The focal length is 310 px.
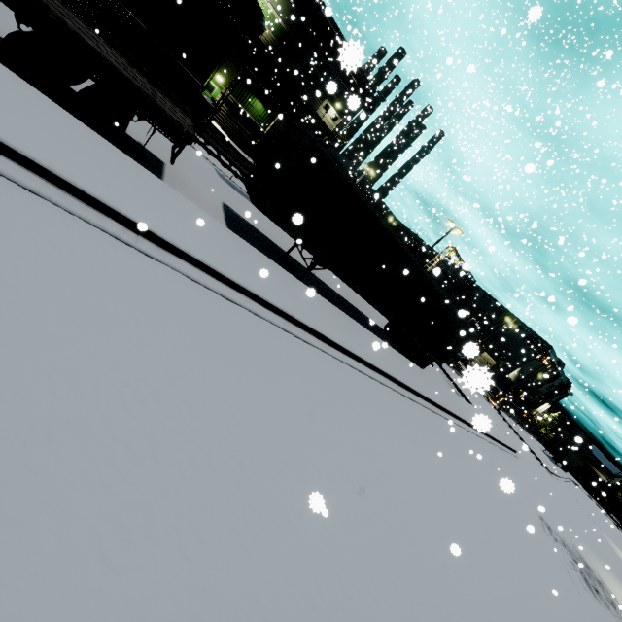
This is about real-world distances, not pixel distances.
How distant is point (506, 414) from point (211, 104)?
56351mm

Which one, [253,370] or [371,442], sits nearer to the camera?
[253,370]

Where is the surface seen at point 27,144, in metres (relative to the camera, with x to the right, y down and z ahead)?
(-4.07, -2.39, 4.47)

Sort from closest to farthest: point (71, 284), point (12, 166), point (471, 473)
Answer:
point (71, 284), point (12, 166), point (471, 473)

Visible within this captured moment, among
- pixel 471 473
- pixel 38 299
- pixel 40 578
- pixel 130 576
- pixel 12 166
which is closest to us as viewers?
pixel 40 578

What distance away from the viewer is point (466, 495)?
905cm

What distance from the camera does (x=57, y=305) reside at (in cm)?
338

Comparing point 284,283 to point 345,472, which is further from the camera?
point 284,283

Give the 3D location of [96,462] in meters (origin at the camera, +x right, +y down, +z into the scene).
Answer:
(-1.81, 1.28, 2.63)

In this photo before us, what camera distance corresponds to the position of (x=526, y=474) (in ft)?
68.7

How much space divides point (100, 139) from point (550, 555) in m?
18.9

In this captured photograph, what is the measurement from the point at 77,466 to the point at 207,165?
44.9 feet

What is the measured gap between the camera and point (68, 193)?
15.6 feet

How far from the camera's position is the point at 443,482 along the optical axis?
27.6ft

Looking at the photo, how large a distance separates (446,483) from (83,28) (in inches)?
575

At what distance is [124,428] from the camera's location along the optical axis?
3002 millimetres

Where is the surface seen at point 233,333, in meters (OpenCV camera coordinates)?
(-1.41, 0.42, 5.68)

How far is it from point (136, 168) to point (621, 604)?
2654 cm

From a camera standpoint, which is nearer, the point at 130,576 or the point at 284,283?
the point at 130,576

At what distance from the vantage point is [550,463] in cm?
4522

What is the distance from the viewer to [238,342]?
5590 millimetres

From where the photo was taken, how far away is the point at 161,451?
3.12 metres

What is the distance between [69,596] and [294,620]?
2019mm
